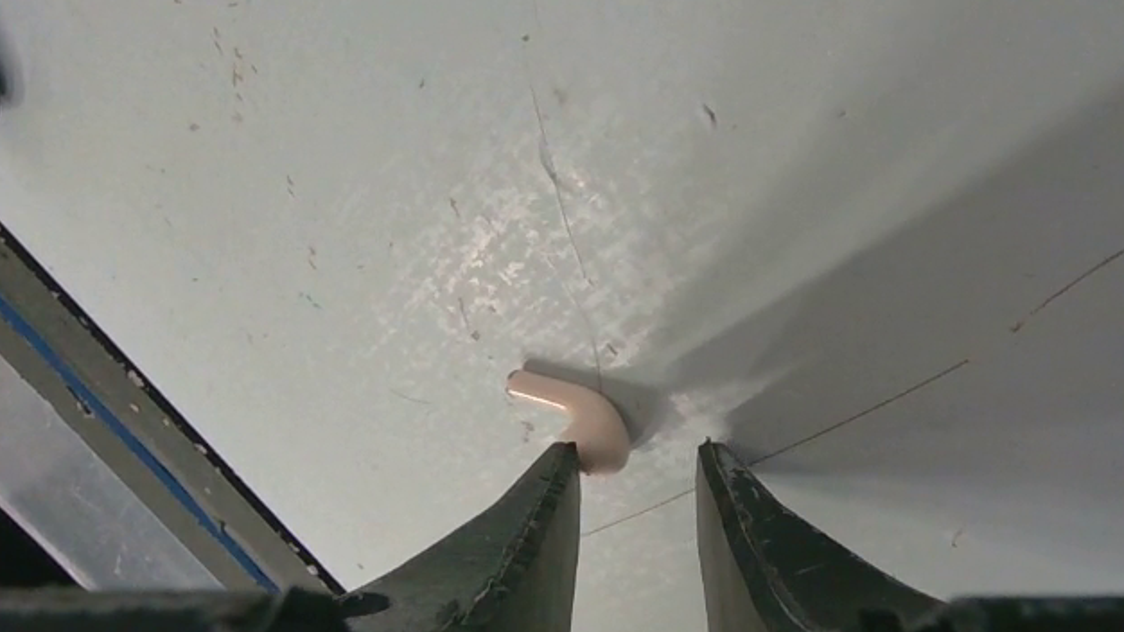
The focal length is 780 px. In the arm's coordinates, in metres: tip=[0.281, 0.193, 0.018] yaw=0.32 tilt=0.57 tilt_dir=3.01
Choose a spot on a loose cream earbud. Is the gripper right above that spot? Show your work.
Loose cream earbud: pixel (577, 417)
Going straight down, the gripper lands at: (660, 429)
Offset right in the image ≈ -0.019 m
Offset up in the image ≈ -0.004 m
Image right, in the arm's axes = (cos(yaw), sin(yaw)) = (cos(0.32), sin(0.32)) = (0.949, 0.315)
Image up, in the arm's axes = (-sin(yaw), cos(yaw)) = (-0.315, 0.949)
Move = offset right * image right + offset up * image up = -0.019 * (0.949, 0.315) + (-0.004) * (-0.315, 0.949) = (-0.017, -0.010) m
Target = tip + move = (0.281, 0.193) + (-0.017, -0.010) = (0.264, 0.183) m
Distance to move = sqrt((-0.017)^2 + (-0.010)^2) = 0.01972 m
Lined up (within 0.02 m)? 0.01972 < 0.02, so yes
